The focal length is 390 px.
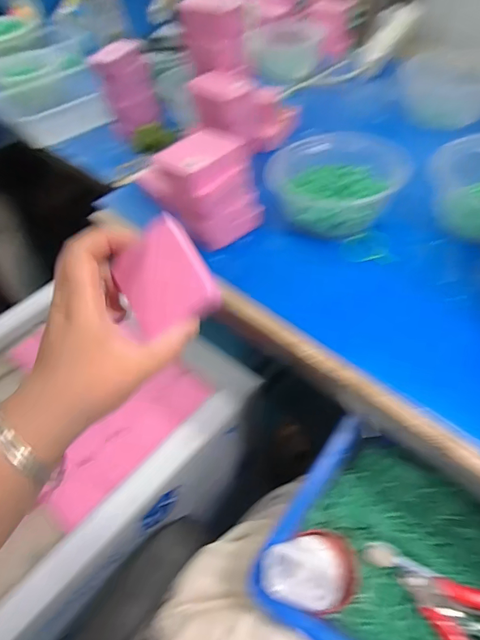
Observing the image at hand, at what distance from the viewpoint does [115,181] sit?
57.3cm

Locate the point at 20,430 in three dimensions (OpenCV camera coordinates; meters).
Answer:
(-0.129, 0.066, 0.230)

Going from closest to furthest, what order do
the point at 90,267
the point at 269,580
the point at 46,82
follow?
the point at 90,267, the point at 269,580, the point at 46,82

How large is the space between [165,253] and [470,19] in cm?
80.1

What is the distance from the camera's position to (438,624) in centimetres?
29.3

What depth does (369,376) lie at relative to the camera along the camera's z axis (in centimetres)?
43.1

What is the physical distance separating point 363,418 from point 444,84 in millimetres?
521

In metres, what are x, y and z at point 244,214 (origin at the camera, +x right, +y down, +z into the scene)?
(0.006, -0.114, 0.446)

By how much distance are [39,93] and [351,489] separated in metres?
0.779

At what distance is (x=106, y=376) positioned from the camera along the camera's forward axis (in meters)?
0.232

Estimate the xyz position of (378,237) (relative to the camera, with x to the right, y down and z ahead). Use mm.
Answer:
(147, -85, 414)

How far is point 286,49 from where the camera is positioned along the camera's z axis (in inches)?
29.66

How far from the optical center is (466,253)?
0.397 metres

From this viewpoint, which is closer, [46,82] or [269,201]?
[269,201]

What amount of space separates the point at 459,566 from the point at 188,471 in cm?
30.2

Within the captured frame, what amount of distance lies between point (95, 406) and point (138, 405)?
31.2 centimetres

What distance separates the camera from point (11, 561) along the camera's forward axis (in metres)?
0.417

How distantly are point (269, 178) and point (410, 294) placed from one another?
0.193 m

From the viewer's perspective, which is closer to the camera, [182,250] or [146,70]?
[182,250]

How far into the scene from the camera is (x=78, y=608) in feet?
1.369

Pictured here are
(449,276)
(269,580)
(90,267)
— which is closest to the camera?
(90,267)

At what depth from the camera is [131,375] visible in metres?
0.238

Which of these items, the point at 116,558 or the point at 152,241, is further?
the point at 116,558
